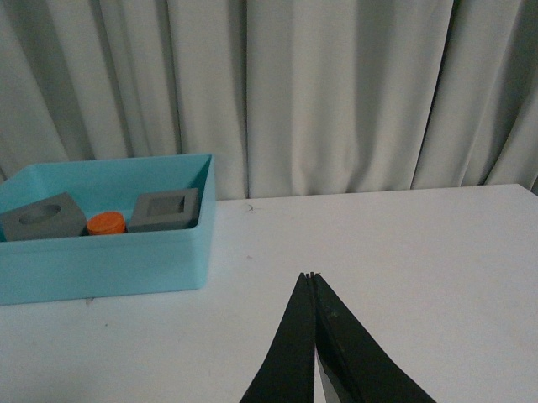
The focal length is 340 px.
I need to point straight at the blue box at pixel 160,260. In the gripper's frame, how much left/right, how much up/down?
left: 14.1 centimetres; down: 19.0 centimetres

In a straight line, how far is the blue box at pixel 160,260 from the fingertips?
approximately 33.7 centimetres

